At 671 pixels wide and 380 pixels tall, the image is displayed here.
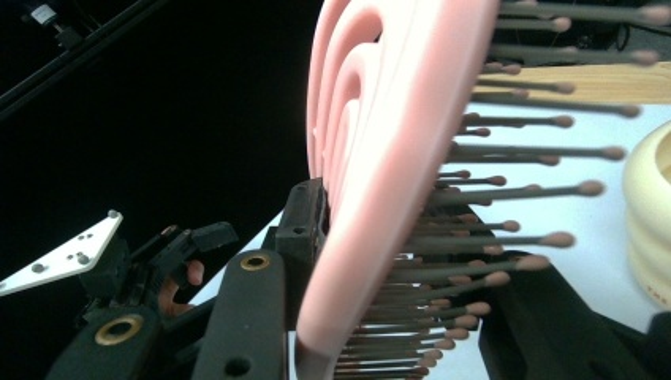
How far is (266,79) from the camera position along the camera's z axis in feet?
3.52

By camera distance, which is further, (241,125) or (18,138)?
(241,125)

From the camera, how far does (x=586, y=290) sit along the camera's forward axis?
9.41 inches

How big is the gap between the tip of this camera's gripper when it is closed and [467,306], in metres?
0.05

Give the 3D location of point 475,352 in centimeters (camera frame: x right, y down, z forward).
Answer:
(10.2, 11.7, 24.7)

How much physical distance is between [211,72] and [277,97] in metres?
0.21

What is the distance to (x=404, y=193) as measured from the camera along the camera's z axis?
0.05 metres

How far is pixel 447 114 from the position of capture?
4.3cm

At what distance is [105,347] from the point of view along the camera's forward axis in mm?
52

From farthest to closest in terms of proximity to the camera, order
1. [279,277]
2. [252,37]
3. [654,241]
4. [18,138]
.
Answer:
1. [252,37]
2. [18,138]
3. [654,241]
4. [279,277]

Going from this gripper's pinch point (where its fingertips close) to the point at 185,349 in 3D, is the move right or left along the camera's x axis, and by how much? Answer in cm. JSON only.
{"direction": "left", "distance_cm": 3.6}

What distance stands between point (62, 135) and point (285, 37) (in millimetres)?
663

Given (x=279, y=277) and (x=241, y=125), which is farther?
(x=241, y=125)

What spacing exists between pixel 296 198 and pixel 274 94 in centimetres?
106.0

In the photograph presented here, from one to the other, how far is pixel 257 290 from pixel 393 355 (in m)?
0.04

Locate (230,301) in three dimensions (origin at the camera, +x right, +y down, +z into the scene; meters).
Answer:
(-0.018, 0.020, 0.061)

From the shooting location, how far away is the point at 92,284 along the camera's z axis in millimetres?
264

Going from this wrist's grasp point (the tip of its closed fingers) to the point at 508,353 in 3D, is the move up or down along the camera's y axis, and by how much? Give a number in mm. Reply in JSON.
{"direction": "down", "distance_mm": 22}

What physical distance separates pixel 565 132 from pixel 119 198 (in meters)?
1.01

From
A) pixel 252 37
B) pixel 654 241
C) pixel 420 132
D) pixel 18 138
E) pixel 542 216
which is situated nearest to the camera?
pixel 420 132

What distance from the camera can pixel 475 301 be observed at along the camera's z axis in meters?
0.07

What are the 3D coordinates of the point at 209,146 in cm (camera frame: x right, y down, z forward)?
(-37.3, -12.8, 102.4)

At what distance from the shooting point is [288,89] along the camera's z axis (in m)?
1.12

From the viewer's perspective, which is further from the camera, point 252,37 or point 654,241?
point 252,37

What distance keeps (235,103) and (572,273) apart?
970 mm

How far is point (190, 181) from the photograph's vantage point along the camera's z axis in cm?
102.1

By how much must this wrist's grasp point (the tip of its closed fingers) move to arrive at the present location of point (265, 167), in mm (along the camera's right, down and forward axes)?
(-240, -81, 1029)
